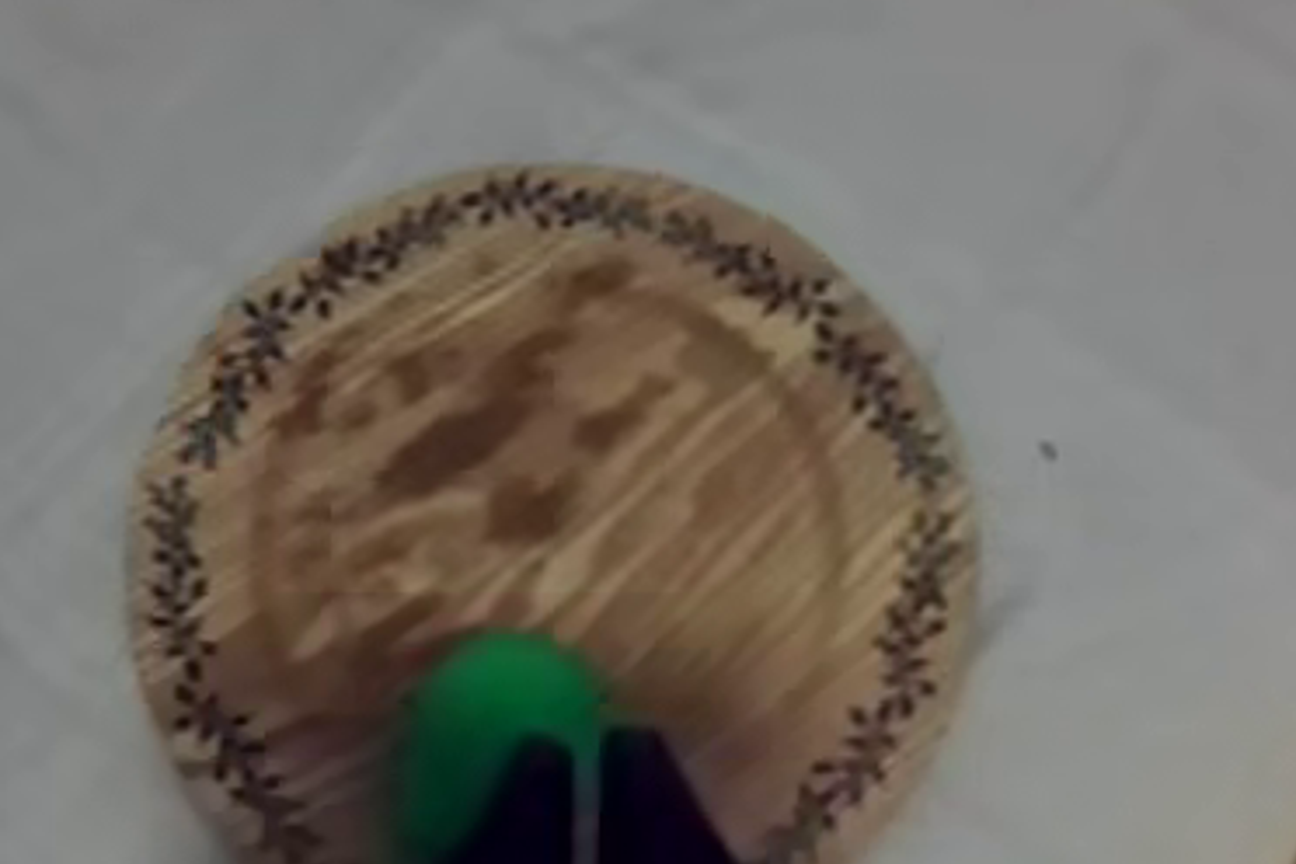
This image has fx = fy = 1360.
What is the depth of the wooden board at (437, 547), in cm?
49.1
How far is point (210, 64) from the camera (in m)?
0.55
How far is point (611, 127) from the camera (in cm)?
54.2
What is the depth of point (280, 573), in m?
0.47
